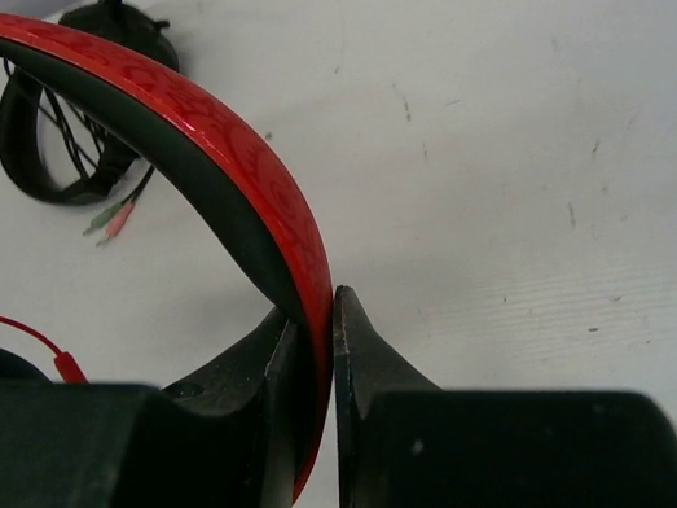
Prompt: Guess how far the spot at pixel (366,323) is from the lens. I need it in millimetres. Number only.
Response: 122

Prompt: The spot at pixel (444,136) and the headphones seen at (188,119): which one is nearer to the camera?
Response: headphones seen at (188,119)

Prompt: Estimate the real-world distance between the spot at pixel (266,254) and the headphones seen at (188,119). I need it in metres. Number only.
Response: 0.032

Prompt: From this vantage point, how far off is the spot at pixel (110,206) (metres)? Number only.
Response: 0.448

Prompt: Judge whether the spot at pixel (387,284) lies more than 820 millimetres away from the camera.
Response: No.

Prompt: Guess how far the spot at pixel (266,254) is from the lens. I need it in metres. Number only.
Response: 0.107

